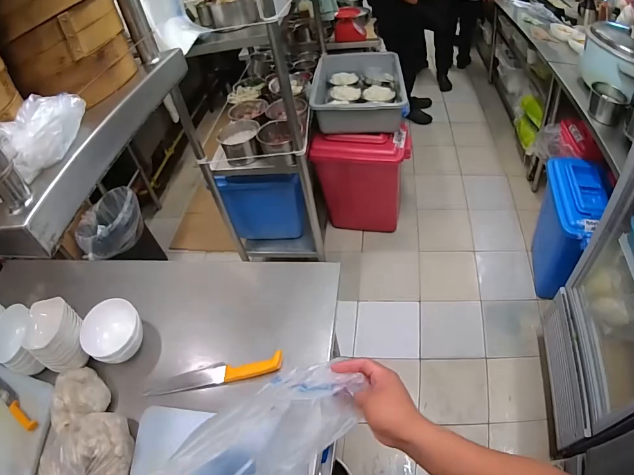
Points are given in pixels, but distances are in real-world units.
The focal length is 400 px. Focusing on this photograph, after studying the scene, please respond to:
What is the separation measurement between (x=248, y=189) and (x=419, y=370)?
1.098m

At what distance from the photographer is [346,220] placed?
2082mm

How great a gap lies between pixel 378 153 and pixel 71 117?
5.117 feet

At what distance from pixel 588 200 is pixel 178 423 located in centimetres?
162.6

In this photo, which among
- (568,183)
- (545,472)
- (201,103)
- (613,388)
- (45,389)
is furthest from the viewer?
(201,103)

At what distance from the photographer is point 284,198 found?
1766 millimetres

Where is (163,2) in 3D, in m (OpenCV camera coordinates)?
(-0.471, -0.738, 1.004)

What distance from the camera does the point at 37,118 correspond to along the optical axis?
0.247m

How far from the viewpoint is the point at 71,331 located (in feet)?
2.755

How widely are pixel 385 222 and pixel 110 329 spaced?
149.9 centimetres

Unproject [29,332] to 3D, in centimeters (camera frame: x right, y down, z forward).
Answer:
(-74.7, 23.9, 80.5)

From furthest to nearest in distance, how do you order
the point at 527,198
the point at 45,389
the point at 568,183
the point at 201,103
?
the point at 201,103, the point at 527,198, the point at 568,183, the point at 45,389

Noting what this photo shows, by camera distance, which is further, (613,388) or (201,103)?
(201,103)

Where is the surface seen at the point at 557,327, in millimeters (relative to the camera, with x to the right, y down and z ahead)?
(930, 339, 1295)

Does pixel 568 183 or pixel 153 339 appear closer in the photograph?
pixel 153 339

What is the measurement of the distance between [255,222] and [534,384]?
1.490 m

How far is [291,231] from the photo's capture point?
1.912 meters

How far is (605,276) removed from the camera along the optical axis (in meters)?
1.096

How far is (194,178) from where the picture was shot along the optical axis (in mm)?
2714

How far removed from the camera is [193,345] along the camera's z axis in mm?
968

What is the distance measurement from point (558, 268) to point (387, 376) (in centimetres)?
134.8

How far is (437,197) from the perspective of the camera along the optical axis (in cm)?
220.3

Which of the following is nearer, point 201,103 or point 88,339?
point 88,339
